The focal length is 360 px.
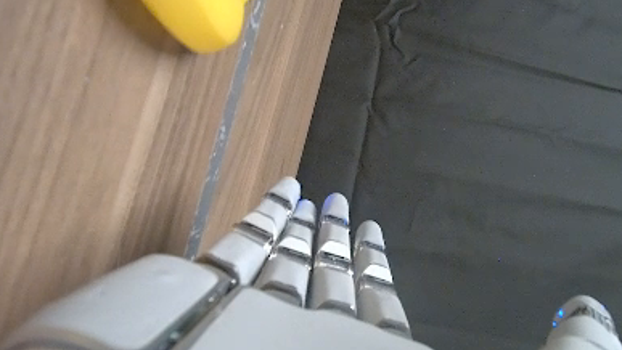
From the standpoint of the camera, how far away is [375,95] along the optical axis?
54.2 cm

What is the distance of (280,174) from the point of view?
444 mm

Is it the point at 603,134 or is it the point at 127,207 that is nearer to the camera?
the point at 127,207

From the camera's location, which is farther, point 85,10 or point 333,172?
point 333,172

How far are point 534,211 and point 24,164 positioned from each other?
557 mm

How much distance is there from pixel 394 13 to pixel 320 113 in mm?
180

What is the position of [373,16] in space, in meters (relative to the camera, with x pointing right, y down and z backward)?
(0.099, -0.217, -0.560)

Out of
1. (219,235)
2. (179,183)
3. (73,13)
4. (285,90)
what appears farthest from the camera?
(285,90)

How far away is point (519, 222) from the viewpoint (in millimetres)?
488

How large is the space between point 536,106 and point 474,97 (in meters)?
0.095

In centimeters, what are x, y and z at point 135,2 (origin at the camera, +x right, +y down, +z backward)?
(-6.8, -6.2, -16.7)

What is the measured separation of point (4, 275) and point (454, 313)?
0.491m

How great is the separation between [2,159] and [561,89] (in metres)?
0.623

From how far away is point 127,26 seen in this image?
6.53 inches

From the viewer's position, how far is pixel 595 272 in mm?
463

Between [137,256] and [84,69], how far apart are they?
89mm

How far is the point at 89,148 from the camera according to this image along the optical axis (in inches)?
6.24

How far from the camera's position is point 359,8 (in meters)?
0.565

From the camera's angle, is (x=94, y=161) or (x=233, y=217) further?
(x=233, y=217)

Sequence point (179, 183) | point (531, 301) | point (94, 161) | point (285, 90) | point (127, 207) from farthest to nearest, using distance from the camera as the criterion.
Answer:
point (531, 301)
point (285, 90)
point (179, 183)
point (127, 207)
point (94, 161)

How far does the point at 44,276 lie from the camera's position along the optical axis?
0.486 feet

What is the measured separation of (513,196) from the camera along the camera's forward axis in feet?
1.624

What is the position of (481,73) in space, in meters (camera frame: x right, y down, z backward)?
(0.261, -0.143, -0.529)
